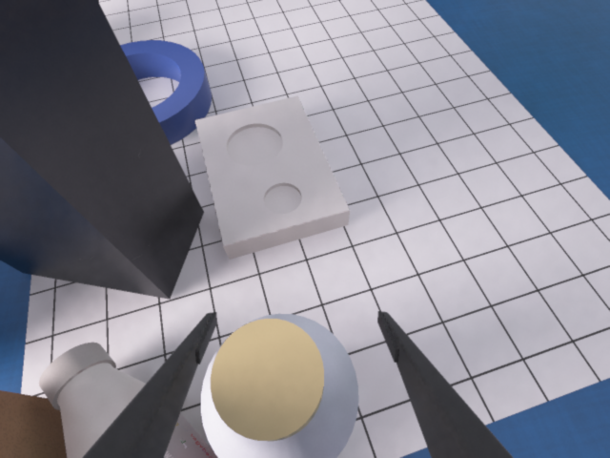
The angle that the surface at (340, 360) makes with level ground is 57°.
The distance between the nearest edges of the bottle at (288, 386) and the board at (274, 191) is 7 cm.
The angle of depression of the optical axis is 59°.
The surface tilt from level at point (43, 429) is 90°.
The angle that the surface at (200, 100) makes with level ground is 90°.
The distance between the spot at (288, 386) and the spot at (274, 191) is 16 cm.
